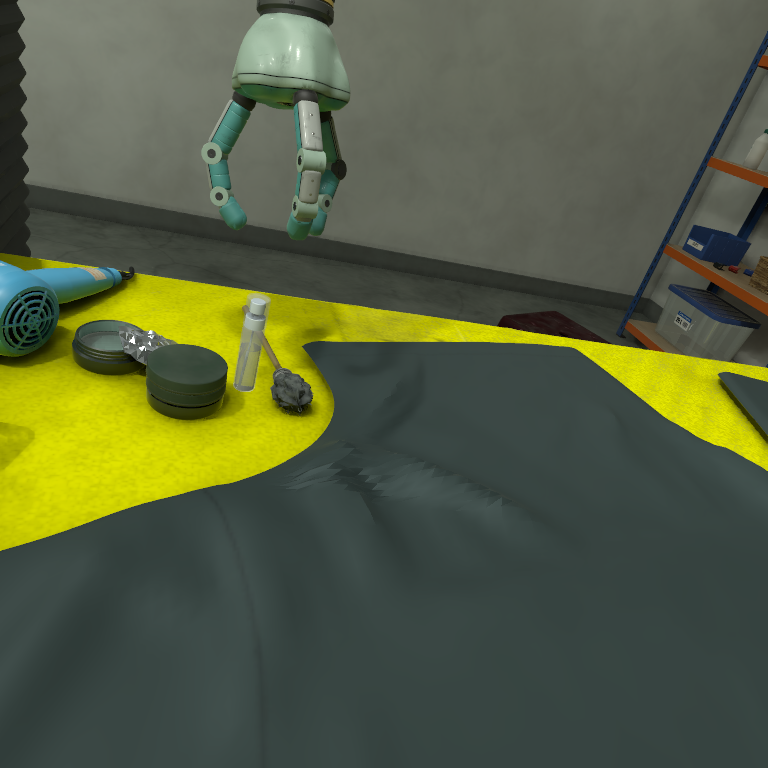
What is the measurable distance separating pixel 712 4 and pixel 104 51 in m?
2.723

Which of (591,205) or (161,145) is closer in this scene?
(161,145)

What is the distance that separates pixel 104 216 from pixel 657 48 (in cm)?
270.6

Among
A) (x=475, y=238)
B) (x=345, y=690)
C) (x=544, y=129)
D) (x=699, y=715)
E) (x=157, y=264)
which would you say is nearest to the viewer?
(x=345, y=690)

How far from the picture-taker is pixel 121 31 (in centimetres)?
240.1

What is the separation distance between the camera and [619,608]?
16.78 inches

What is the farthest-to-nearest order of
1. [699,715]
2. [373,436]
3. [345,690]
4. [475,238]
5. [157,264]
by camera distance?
[475,238]
[157,264]
[373,436]
[699,715]
[345,690]

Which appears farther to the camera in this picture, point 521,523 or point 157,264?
point 157,264

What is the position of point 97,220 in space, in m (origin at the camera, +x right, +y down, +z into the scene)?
(-1.290, -0.736, 2.736)

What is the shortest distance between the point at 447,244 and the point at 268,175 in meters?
0.980

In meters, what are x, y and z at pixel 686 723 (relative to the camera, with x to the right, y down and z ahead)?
(0.180, 0.203, 0.363)

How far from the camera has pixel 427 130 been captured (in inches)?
112.85

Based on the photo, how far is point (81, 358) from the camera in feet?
1.733

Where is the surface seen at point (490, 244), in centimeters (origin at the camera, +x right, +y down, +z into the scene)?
(57.1, -74.8, 326.0)

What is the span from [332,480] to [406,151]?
272.3 cm

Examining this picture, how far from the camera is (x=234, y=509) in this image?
0.409 m

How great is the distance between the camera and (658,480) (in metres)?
0.590

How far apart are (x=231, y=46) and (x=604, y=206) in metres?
2.029

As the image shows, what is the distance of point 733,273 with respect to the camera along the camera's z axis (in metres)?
2.785

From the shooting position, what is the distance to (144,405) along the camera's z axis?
514mm

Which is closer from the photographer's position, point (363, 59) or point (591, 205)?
point (363, 59)

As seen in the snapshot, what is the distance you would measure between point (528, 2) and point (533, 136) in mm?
570

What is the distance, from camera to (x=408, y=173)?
9.699ft
